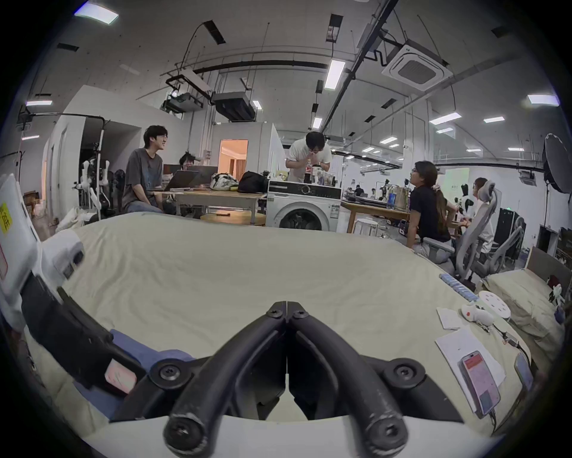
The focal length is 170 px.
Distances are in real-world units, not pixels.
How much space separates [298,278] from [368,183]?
27.087 feet

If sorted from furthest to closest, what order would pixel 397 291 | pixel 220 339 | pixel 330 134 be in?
pixel 330 134, pixel 397 291, pixel 220 339

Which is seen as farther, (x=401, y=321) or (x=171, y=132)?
(x=171, y=132)

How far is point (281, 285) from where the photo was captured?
0.419 meters

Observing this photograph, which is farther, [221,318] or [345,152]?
[345,152]

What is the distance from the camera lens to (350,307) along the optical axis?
1.140 feet

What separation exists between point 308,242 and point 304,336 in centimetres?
74.2

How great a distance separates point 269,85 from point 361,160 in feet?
17.978

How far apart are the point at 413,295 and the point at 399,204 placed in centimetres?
114.2

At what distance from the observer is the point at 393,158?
676.2cm

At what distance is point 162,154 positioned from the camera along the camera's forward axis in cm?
400.0

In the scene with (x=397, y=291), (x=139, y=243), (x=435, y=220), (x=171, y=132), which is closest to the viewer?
(x=397, y=291)

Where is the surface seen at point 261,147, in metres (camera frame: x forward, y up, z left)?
(5.685, 2.978, 0.885)

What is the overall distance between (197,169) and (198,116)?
5.324 metres

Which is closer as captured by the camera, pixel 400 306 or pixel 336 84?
pixel 400 306

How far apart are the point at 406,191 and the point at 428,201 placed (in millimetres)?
341

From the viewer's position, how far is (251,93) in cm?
563.5

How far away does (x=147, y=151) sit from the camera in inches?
46.45

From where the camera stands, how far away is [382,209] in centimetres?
122.6

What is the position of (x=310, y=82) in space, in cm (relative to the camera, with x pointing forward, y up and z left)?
(502.9, 580.2, -98.6)

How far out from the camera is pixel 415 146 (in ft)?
14.735

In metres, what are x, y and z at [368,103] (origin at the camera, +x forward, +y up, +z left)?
(5.617, 5.633, -3.715)

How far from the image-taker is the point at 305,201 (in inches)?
50.43
